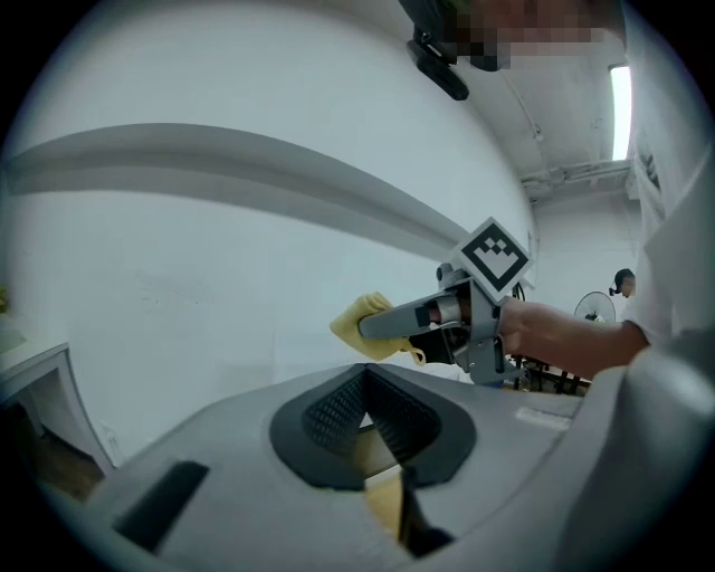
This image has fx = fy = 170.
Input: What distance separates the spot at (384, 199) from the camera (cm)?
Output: Approximately 63.2 centimetres.
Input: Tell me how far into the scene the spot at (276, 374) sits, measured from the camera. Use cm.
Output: The spot at (276, 374) sits about 50.9 centimetres away.
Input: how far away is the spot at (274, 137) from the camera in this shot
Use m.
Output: Somewhere near 0.340 metres.
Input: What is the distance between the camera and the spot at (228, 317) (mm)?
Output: It's 442 millimetres away.
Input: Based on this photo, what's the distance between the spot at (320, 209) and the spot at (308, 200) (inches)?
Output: Best guess: 2.0 inches.
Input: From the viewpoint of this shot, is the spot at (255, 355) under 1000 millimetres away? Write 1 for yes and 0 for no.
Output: 1
